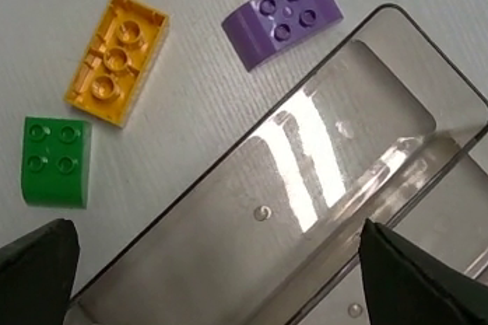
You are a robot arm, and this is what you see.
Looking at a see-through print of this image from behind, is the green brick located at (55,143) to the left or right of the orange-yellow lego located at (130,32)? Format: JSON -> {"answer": "right"}
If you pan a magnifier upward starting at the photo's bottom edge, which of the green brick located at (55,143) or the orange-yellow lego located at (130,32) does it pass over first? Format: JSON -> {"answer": "the green brick"}
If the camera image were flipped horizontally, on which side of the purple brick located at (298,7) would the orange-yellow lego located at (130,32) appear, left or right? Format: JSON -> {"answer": "right"}
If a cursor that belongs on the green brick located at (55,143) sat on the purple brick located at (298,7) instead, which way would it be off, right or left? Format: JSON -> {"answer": "right"}
